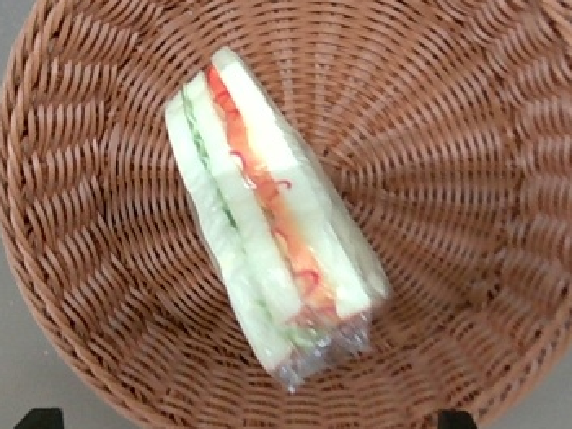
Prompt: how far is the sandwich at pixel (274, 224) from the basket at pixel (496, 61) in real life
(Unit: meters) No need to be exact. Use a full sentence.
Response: The direct distance between the basket at pixel (496, 61) and the sandwich at pixel (274, 224) works out to 0.15 metres.

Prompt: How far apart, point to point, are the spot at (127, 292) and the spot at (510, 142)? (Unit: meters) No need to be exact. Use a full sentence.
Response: distance from the spot at (127, 292) to the spot at (510, 142) is roughly 0.22 metres

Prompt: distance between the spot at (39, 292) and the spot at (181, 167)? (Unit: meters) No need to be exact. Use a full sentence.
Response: The estimated distance from the spot at (181, 167) to the spot at (39, 292) is 0.10 metres.

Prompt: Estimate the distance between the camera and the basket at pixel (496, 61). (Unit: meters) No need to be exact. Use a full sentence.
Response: Seen from the camera, the basket at pixel (496, 61) lies at a depth of 0.31 metres.

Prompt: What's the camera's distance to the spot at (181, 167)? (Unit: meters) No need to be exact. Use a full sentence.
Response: The spot at (181, 167) sits 0.29 metres from the camera.

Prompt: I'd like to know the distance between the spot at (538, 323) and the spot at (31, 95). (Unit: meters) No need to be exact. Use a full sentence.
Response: The straight-line distance between the spot at (538, 323) and the spot at (31, 95) is 0.26 metres.

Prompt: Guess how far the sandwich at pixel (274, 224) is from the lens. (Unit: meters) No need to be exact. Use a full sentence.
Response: In this image, the depth of the sandwich at pixel (274, 224) is roughly 0.25 metres.

